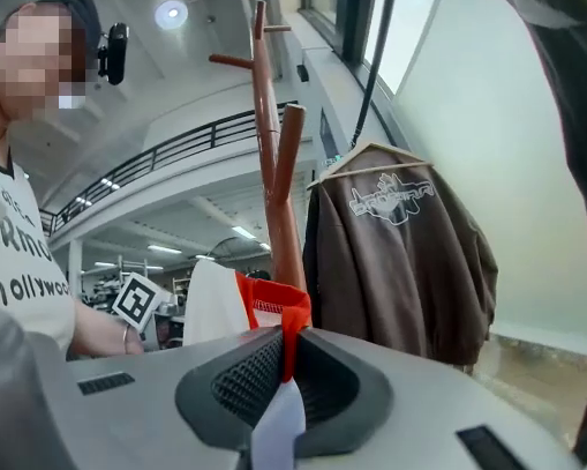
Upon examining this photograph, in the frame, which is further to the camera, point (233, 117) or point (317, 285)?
point (233, 117)

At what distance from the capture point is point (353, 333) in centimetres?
36.9

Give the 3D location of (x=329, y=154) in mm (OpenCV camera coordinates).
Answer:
(274, -619, 1257)

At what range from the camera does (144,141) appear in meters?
2.818

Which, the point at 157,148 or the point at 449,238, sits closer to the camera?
the point at 449,238

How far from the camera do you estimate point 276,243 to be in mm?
176

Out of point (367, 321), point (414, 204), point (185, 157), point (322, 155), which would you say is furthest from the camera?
point (185, 157)

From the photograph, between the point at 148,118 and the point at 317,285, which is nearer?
the point at 317,285

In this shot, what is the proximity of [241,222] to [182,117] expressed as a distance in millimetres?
2694

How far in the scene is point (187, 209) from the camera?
318.8 centimetres

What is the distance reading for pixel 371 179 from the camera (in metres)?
0.505

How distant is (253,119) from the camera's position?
8.266 ft

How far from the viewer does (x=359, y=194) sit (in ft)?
1.577

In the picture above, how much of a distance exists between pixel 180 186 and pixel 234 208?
4.856 feet

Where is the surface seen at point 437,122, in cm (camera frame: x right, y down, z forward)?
(64.6, -50.7, 57.8)

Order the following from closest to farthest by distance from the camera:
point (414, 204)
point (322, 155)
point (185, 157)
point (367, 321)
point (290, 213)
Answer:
point (290, 213) → point (367, 321) → point (414, 204) → point (322, 155) → point (185, 157)

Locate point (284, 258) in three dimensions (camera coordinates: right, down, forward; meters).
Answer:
(-0.009, 0.022, 0.167)

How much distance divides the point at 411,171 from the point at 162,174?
2880 mm

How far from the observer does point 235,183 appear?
222.9 centimetres

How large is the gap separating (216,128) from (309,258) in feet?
10.033

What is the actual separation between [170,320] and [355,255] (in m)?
0.400

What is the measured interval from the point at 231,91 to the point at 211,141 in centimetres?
144.4

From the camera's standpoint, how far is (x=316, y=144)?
1785 millimetres
